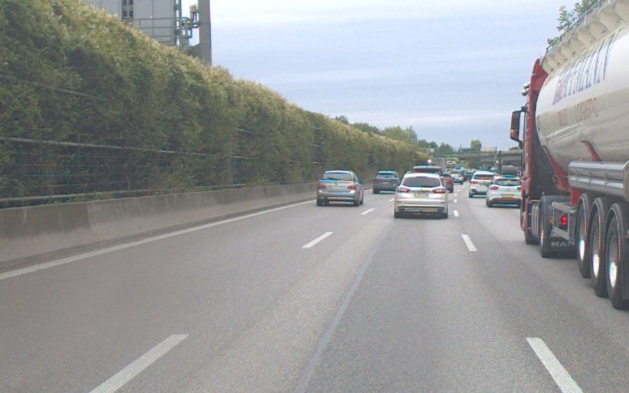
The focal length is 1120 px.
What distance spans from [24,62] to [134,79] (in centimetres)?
689

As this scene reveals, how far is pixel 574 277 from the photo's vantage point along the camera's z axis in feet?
54.2

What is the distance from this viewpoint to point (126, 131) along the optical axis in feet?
89.4

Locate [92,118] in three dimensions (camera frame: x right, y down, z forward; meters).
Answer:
(-4.68, -1.59, 24.56)

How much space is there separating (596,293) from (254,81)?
3327 cm

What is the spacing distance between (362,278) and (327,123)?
55.1 m

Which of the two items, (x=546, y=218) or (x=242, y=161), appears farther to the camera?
(x=242, y=161)

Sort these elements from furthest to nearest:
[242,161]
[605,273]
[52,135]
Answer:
[242,161], [52,135], [605,273]

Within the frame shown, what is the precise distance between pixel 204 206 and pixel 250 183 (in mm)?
11512

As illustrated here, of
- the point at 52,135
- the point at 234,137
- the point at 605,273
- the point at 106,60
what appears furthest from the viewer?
the point at 234,137

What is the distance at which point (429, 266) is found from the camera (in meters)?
18.4

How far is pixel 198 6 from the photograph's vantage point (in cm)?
4259

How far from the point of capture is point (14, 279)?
15.9 meters

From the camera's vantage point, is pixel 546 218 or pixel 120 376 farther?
pixel 546 218

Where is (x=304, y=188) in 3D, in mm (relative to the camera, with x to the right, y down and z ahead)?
(-467, -354, 56675)

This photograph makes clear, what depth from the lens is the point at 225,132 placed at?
3857 centimetres

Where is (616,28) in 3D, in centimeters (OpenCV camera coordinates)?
(399, -211, 1450)

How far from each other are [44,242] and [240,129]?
23.9 metres

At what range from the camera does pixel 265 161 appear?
158ft

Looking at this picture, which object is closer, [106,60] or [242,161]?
[106,60]

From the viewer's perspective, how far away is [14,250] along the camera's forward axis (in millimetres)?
17945

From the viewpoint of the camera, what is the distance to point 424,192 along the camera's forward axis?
35960 millimetres

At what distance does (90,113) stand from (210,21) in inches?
717
